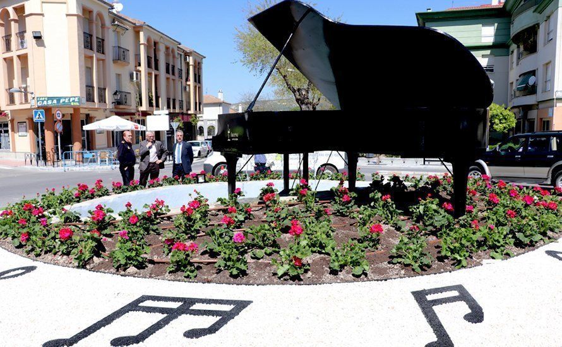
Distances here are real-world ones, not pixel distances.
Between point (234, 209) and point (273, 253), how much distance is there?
3.38ft

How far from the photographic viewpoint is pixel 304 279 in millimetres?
4973

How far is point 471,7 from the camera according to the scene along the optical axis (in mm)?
42438

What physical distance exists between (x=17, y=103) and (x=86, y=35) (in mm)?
6546

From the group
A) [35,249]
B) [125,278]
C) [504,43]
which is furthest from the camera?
[504,43]

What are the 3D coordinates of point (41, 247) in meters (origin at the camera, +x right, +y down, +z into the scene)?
(-3.17, 0.98, 6.09)

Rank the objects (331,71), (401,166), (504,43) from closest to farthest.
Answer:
(331,71)
(401,166)
(504,43)

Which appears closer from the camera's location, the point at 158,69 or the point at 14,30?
the point at 14,30

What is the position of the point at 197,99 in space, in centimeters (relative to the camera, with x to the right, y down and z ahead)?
(-1065, -936, 5850)

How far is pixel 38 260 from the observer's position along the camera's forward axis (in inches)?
233

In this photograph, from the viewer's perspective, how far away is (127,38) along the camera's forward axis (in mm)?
37281

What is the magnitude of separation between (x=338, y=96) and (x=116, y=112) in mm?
30791

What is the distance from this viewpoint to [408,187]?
31.9 feet

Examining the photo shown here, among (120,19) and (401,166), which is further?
(120,19)

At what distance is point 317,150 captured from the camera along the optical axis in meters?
7.28

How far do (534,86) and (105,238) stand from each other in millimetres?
30969

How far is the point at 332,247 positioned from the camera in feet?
17.8

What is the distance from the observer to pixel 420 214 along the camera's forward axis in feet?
22.1

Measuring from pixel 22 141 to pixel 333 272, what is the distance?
32984 mm

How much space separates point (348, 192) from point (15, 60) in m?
30.7

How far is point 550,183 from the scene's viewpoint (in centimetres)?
1337

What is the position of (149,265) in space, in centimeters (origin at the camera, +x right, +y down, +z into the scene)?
(-156, 109, 545)

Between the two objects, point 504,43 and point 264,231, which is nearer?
point 264,231
